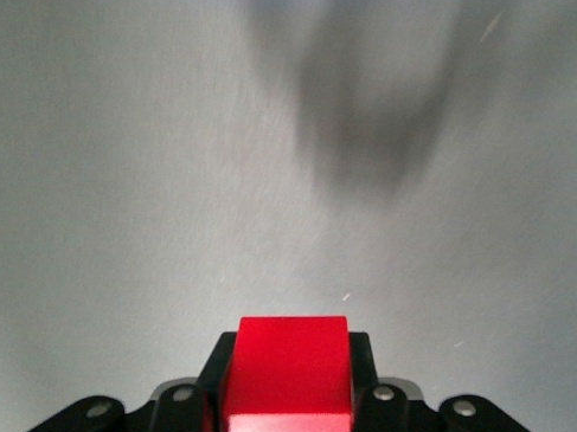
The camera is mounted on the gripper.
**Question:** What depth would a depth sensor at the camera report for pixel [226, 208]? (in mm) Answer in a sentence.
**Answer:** The depth at pixel [226, 208] is 208 millimetres.

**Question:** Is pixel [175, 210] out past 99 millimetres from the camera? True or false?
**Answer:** True.

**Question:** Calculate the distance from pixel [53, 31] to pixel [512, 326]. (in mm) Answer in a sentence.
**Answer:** The distance of pixel [53, 31] from pixel [512, 326] is about 244 millimetres.

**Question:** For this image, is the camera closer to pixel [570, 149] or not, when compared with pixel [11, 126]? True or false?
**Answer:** True.

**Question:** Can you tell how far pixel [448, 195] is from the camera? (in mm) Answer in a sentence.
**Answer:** Pixel [448, 195] sits 189 millimetres from the camera.

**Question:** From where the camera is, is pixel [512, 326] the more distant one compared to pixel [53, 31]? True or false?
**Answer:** True.

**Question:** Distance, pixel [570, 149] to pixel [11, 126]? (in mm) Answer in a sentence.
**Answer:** Taking depth into account, pixel [570, 149] and pixel [11, 126] are 227 millimetres apart.

